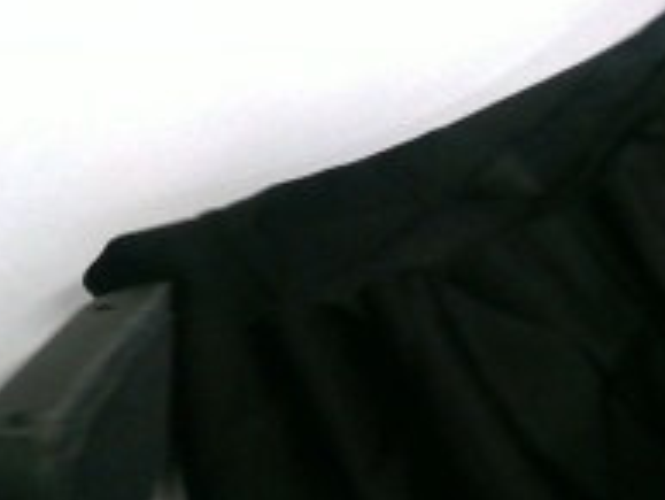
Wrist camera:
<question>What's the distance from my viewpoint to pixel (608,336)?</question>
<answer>97 millimetres</answer>
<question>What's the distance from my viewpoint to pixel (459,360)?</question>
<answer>93 millimetres</answer>
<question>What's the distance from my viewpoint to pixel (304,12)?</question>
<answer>154 millimetres</answer>
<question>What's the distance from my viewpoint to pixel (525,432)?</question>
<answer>90 millimetres</answer>
